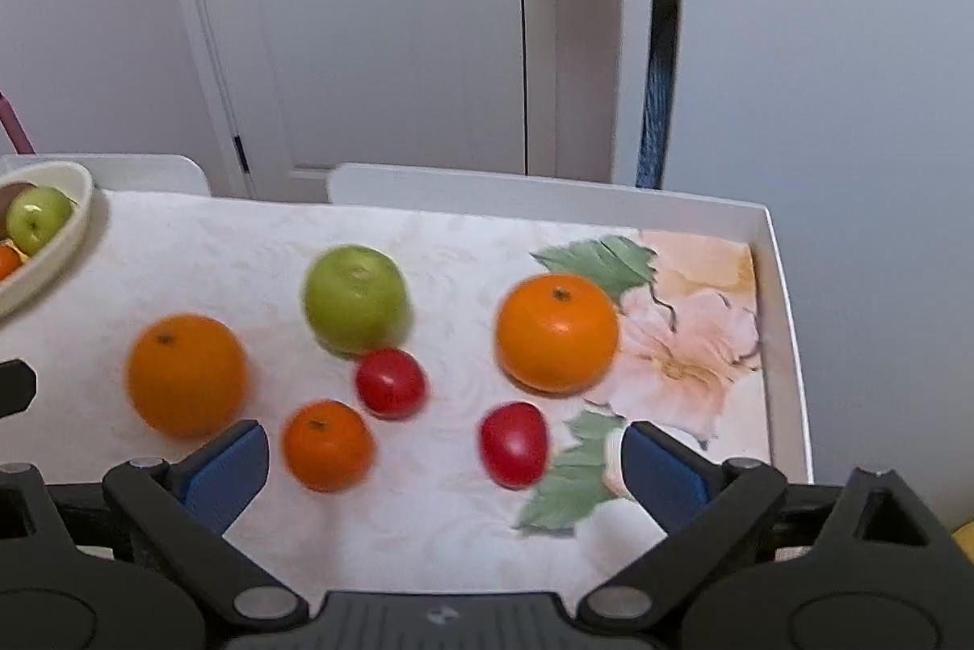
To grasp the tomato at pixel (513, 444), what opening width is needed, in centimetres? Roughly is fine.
about 3 centimetres

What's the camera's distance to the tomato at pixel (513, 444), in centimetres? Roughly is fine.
about 23 centimetres

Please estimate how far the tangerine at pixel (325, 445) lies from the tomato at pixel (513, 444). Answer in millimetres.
about 75 millimetres

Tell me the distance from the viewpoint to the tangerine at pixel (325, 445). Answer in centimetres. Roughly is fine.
about 23 centimetres

